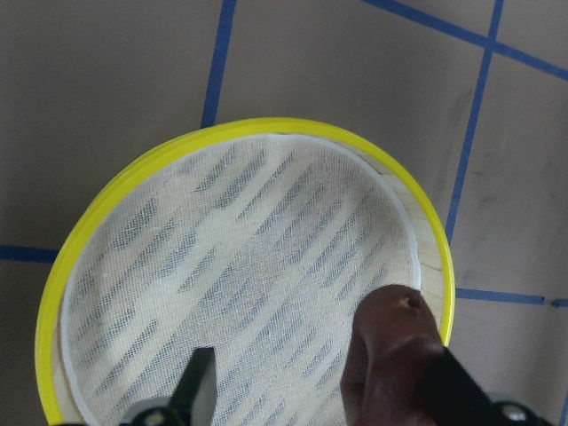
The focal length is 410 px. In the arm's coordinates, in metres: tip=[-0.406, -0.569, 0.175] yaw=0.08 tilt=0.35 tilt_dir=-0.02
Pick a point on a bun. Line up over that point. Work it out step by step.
Bun: pixel (390, 351)
Going straight down, the gripper lands at: (257, 293)
Gap right in the image ≈ 0.010 m
Gap up in the image ≈ 0.017 m, after correcting for the viewing angle (in raw pixels, the point is below the landing spot)
Image right, in the arm's axes = (cos(yaw), sin(yaw)) = (cos(0.08), sin(0.08)) = (0.997, 0.080)
Image up, in the arm's axes = (-sin(yaw), cos(yaw)) = (-0.080, 0.997)
Move = gap right × image right + gap up × image up = 0.010 × (0.997, 0.080) + 0.017 × (-0.080, 0.997) = (0.009, 0.018) m
Target = tip + move = (-0.406, -0.569) + (0.009, 0.018) = (-0.397, -0.551) m
Distance to move = √(0.009² + 0.018²) = 0.02012 m
Lined up to begin with (within 0.02 m)? 0.02012 ≥ 0.02, so no
